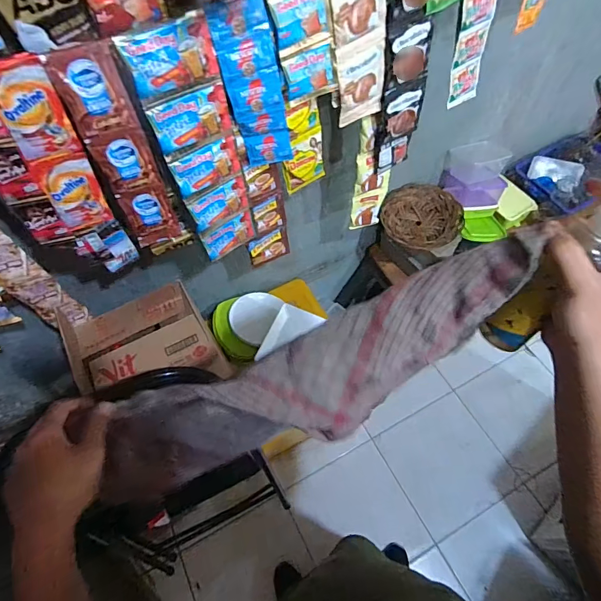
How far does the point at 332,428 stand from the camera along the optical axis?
38.9 centimetres

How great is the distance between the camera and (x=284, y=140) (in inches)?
26.53

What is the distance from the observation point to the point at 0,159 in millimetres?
481

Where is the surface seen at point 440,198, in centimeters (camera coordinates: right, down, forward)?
(44.6, -32.5, 125.0)

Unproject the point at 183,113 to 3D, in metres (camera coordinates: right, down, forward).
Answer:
(-0.168, -0.268, 0.566)

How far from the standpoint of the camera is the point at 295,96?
626mm

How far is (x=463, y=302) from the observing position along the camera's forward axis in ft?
1.177

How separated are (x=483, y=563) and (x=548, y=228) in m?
1.375

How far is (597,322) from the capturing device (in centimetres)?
31.5

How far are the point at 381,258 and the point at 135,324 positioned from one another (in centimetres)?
88.6

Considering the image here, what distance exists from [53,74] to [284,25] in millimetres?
300

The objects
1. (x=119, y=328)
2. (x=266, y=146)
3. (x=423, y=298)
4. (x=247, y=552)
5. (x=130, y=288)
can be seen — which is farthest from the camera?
(x=247, y=552)

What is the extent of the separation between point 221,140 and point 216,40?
0.146 m

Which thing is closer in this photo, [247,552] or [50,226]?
[50,226]

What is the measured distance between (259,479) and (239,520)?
0.148m

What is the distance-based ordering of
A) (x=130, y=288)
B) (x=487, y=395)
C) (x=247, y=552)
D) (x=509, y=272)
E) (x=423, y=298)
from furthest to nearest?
(x=487, y=395) > (x=247, y=552) > (x=130, y=288) > (x=423, y=298) > (x=509, y=272)

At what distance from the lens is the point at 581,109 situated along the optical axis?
4.540 ft

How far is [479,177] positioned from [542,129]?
0.317 m

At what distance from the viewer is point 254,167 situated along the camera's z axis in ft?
2.404

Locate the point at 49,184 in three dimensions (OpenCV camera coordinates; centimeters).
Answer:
(-35.2, -16.2, 55.1)

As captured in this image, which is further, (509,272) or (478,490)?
(478,490)

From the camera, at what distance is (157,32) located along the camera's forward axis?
47.8 centimetres

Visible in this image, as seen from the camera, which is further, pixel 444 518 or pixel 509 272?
pixel 444 518
